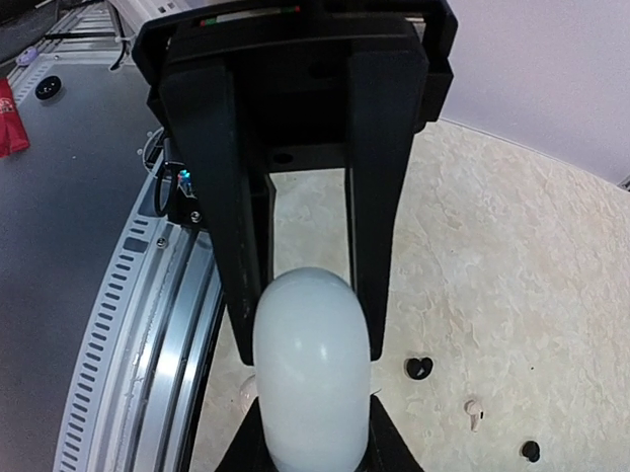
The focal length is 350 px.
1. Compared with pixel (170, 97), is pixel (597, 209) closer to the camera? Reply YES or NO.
NO
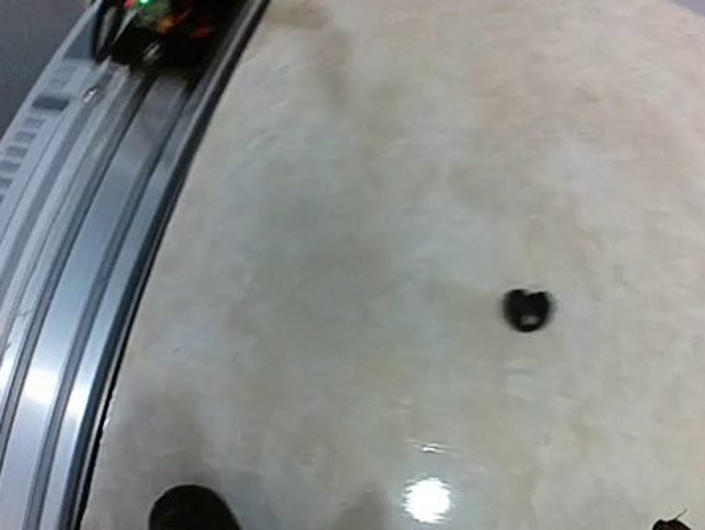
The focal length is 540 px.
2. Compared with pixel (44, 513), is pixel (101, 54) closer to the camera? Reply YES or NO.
NO
